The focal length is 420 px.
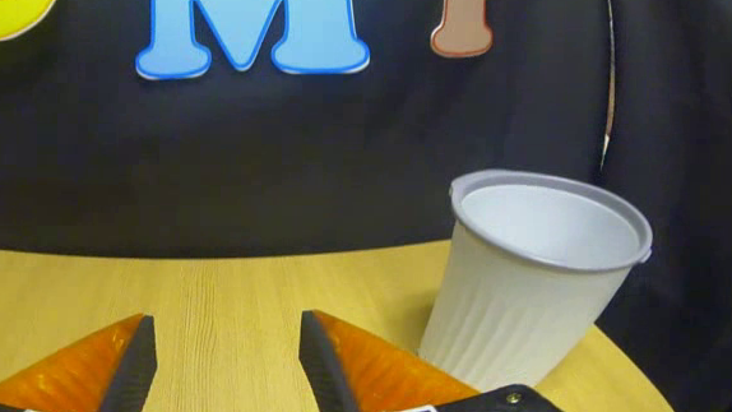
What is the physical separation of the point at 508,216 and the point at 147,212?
452mm

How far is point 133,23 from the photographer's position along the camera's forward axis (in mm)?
379

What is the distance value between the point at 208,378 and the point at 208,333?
0.224ft

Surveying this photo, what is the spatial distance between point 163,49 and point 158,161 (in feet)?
0.55

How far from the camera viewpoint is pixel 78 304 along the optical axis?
0.37m

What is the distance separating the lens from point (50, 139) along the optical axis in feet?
1.32

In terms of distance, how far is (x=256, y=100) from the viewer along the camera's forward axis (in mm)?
482

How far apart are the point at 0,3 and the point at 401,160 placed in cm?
61.3

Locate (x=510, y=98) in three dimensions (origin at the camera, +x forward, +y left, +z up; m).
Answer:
(0.630, -0.251, 0.182)

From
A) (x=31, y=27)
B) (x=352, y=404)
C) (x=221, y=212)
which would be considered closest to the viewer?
(x=352, y=404)

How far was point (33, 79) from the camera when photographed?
0.36 meters

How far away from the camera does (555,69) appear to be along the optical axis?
0.65 m

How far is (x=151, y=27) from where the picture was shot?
389mm

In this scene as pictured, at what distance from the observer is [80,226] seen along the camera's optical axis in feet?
1.55

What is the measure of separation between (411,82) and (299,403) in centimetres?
46.4

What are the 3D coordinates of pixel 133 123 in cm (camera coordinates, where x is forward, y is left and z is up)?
(43.9, 28.8, 11.5)

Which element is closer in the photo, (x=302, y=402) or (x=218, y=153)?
(x=302, y=402)

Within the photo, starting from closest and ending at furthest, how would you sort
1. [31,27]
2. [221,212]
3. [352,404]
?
1. [352,404]
2. [31,27]
3. [221,212]

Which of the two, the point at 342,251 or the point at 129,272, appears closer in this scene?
the point at 129,272

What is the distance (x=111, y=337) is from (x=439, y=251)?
0.56 meters

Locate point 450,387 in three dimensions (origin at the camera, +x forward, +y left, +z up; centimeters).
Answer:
(10.7, -2.9, -5.9)

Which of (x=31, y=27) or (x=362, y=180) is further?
(x=362, y=180)

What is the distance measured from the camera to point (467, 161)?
64.4 centimetres
